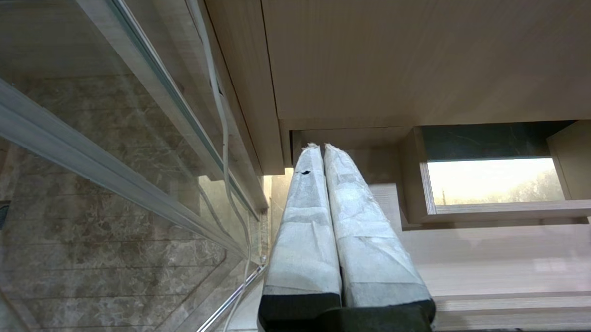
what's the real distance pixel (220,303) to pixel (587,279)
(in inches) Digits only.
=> 34.4
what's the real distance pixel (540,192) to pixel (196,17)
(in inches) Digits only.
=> 34.3
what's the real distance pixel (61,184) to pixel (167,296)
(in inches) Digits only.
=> 20.4
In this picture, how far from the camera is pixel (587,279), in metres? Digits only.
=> 0.690
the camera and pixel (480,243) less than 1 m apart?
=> Yes
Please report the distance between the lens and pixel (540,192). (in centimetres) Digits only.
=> 78.1
